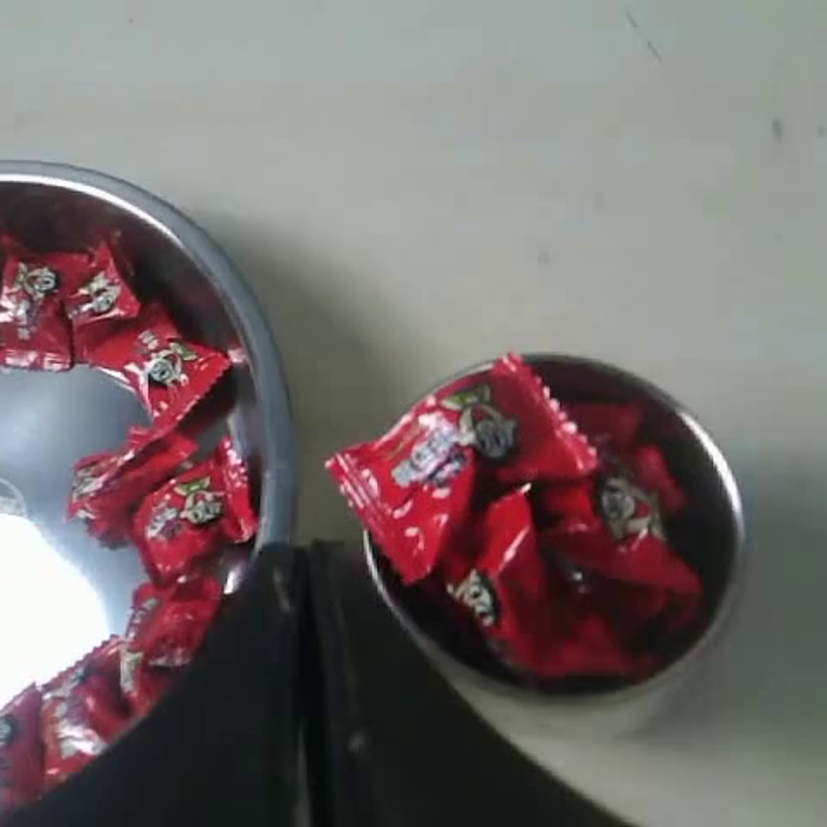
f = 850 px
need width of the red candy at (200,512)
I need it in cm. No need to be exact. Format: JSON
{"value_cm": 2}
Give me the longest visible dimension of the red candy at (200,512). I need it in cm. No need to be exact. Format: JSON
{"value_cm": 4}
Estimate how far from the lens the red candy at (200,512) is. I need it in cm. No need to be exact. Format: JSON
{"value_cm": 23}
